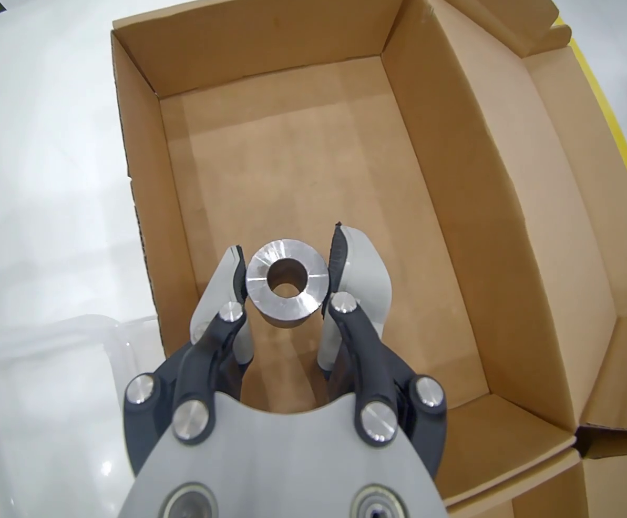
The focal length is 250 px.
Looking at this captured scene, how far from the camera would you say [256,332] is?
186 mm

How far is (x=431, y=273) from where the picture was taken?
8.11 inches

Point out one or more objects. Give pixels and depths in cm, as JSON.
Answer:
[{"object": "metal bushing", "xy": [259, 282], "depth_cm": 11.0}]

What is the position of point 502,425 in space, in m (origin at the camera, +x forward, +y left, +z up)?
(0.167, -0.125, -0.110)

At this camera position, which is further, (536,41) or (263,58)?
(536,41)

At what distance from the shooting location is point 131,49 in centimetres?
14.5

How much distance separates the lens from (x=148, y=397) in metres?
0.065

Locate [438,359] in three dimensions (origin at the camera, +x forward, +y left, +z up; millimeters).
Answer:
(201, -96, -78)

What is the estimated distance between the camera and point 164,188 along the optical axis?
0.165 m

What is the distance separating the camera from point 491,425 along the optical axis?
170 mm

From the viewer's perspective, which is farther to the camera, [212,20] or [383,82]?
[383,82]

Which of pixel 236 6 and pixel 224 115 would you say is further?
pixel 224 115

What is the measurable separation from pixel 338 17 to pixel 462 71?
99 mm

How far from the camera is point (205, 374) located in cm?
6.7

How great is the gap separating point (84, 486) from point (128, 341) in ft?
0.385

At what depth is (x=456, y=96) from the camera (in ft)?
0.533

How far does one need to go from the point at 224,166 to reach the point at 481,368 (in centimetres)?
26.1

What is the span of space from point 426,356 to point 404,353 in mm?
18
